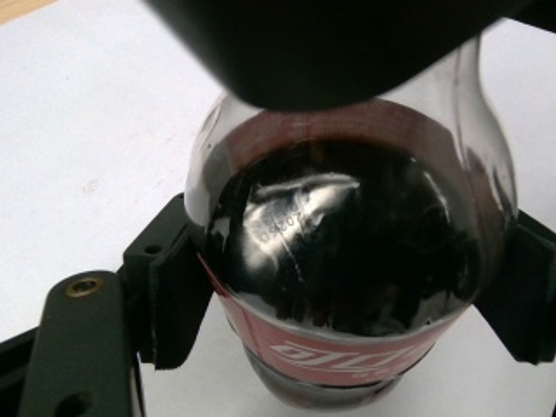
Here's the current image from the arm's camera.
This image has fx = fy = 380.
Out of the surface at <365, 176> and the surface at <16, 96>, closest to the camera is the surface at <365, 176>.
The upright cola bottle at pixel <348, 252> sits 6.4 centimetres from the camera.
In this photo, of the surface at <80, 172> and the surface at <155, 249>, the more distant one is the surface at <80, 172>.
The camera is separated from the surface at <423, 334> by 6.9 centimetres.
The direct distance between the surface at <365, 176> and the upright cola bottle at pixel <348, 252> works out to 1.4 centimetres.
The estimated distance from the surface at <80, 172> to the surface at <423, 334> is 24.9 centimetres.
